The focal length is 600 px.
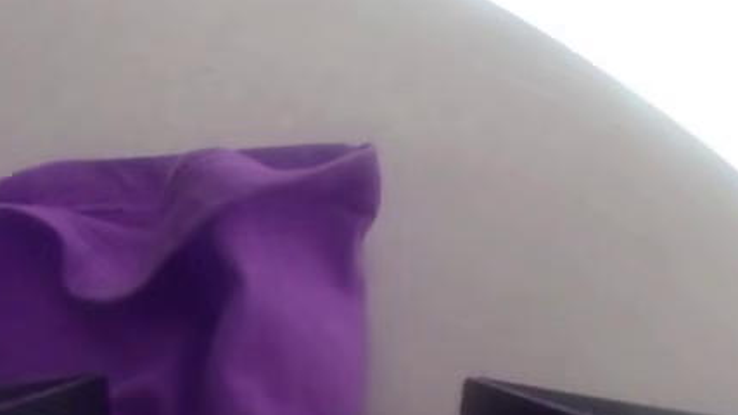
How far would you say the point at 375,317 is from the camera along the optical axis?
0.437 ft

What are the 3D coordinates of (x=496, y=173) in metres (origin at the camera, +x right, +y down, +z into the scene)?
(0.032, -0.009, 0.146)

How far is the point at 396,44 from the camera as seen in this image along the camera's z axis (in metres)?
0.16

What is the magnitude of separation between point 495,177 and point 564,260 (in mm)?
27

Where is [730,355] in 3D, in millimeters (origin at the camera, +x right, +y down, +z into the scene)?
(95, 36, 131)

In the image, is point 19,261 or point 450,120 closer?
point 19,261

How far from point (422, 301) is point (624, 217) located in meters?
0.06

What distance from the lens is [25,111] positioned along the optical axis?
15.3cm

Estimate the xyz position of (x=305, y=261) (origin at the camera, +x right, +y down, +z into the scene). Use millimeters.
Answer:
(-13, 11, 120)

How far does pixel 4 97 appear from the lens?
0.507ft

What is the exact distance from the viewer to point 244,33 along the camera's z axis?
16.0cm

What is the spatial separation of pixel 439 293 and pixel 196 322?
55 millimetres

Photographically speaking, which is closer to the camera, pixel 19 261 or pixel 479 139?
pixel 19 261

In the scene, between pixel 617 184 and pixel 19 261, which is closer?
pixel 19 261

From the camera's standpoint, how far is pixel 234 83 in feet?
0.51

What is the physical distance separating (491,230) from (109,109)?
0.350ft

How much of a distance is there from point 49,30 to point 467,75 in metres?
0.13

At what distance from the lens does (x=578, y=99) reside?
0.506 ft

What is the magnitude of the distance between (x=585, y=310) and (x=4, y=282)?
0.452 ft

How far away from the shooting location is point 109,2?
0.17 m

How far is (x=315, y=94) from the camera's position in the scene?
154 millimetres
